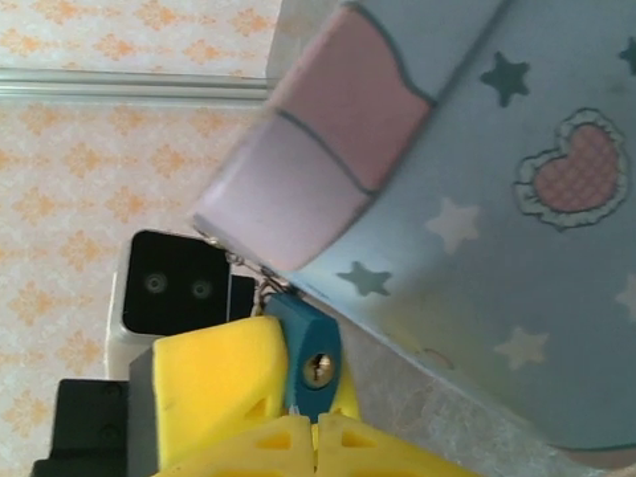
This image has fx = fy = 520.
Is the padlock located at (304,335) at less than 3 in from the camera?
No
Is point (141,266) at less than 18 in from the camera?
Yes
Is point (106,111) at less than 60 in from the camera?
Yes
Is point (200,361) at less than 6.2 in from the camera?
Yes
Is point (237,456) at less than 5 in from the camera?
Yes
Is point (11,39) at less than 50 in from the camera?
Yes
